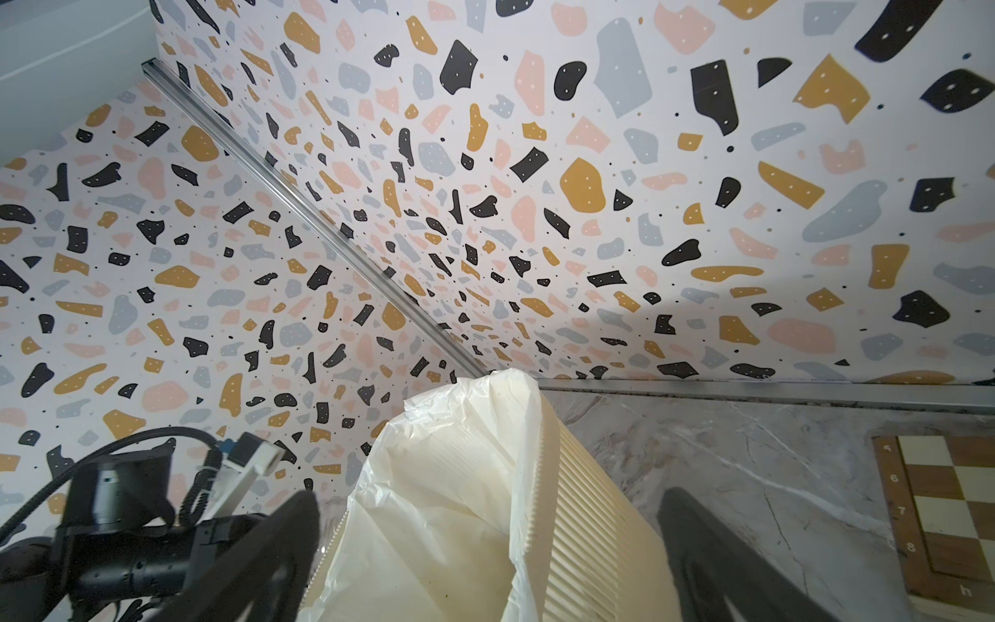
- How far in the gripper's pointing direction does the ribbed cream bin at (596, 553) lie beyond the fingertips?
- approx. 7.1 cm
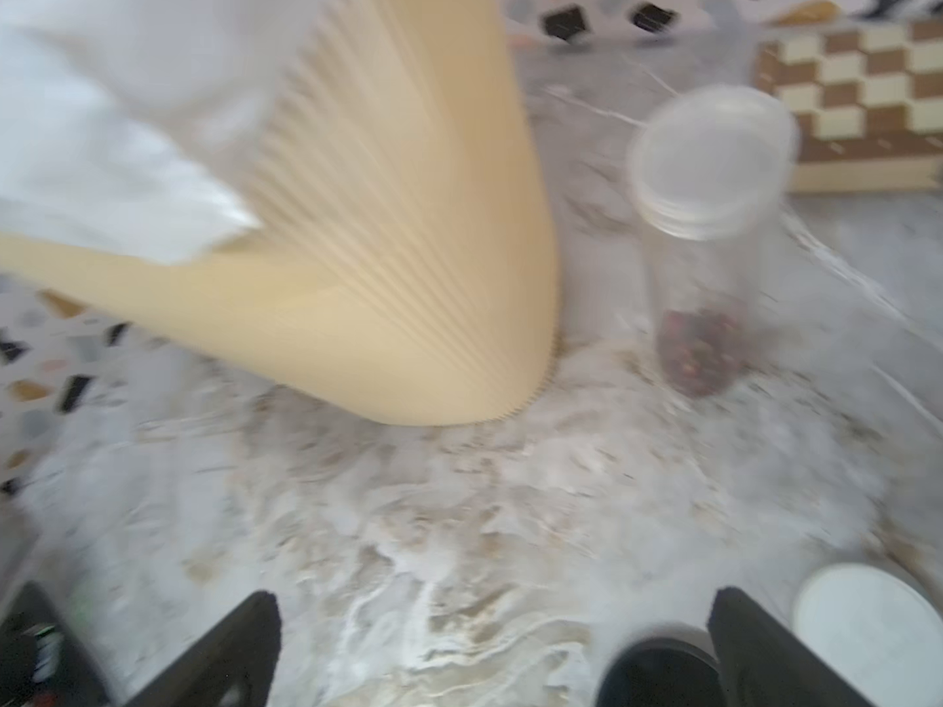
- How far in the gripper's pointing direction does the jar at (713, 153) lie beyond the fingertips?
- approx. 11.5 cm
